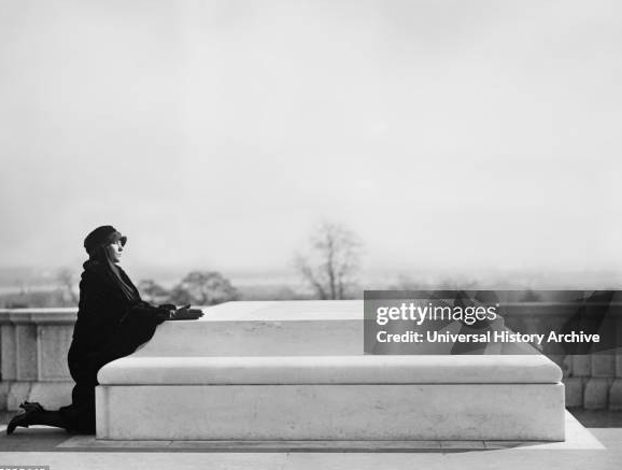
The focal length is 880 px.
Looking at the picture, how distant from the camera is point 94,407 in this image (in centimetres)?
696

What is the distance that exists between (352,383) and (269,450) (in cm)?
77

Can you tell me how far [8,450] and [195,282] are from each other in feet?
71.4

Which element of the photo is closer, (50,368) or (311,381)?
(311,381)

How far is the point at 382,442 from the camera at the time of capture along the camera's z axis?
6481mm

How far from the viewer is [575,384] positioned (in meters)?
8.55

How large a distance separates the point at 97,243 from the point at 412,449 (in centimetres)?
303

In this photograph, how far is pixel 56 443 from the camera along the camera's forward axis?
670 cm

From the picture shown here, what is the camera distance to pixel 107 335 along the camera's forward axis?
23.6 feet

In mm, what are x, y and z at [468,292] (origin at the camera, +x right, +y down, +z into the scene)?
(1380, 499, 7731)

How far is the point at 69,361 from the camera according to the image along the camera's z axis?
23.7 feet

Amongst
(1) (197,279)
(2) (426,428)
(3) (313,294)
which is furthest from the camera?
(1) (197,279)

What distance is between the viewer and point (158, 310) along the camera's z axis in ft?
23.2

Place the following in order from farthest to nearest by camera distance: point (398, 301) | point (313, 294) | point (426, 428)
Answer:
point (313, 294) > point (398, 301) > point (426, 428)

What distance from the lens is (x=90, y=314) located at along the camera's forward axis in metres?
7.22

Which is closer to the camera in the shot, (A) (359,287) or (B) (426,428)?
(B) (426,428)

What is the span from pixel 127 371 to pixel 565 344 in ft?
14.9

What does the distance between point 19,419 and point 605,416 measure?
510cm

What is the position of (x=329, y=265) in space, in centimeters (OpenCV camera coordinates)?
(54, 86, 2524)

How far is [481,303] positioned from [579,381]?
155 cm

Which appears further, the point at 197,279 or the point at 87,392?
the point at 197,279

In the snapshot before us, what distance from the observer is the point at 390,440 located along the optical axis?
6.52 meters

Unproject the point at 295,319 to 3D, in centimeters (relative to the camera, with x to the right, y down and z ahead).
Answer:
(-12, 67, 698)
